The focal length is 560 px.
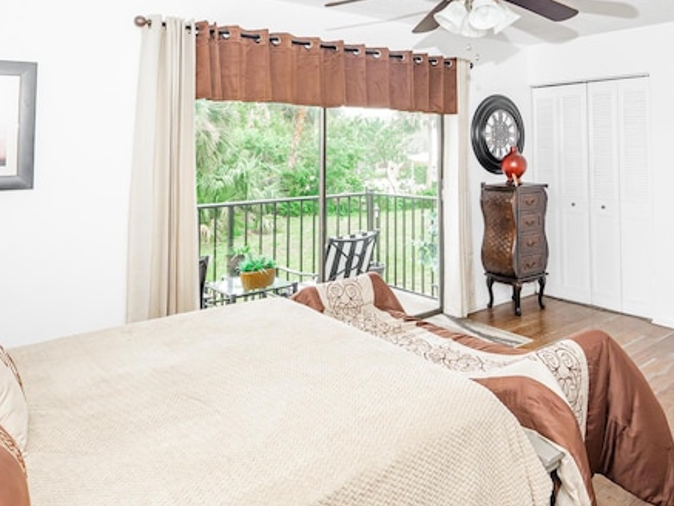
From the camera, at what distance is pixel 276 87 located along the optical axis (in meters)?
3.68

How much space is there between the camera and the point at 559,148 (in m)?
5.30

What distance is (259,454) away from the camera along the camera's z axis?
4.77 feet

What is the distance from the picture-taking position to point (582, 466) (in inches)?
68.9

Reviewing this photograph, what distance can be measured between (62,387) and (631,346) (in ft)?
12.6

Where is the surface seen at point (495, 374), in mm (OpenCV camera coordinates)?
(592, 450, 2039)

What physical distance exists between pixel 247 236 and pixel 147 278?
89cm

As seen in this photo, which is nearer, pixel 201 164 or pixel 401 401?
pixel 401 401

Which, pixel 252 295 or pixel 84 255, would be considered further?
pixel 252 295

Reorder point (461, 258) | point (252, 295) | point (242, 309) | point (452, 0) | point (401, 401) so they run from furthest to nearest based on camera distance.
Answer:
point (461, 258)
point (252, 295)
point (242, 309)
point (452, 0)
point (401, 401)

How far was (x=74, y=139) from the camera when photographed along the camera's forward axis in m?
3.26

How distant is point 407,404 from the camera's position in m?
1.68

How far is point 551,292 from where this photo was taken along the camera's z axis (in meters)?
5.55

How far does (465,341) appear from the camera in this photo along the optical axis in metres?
2.61

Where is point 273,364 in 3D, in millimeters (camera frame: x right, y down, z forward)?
(-228, 411, 2081)

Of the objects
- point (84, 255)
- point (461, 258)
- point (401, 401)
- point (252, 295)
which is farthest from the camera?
point (461, 258)

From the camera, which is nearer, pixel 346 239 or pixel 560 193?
pixel 346 239

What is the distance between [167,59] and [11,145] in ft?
3.12

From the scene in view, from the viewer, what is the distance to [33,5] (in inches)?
122

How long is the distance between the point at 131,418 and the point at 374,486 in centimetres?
77

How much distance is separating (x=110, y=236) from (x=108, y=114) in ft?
2.31

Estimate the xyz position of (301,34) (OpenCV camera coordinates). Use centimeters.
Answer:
(-24, -153, 393)

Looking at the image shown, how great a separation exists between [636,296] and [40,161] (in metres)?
4.69
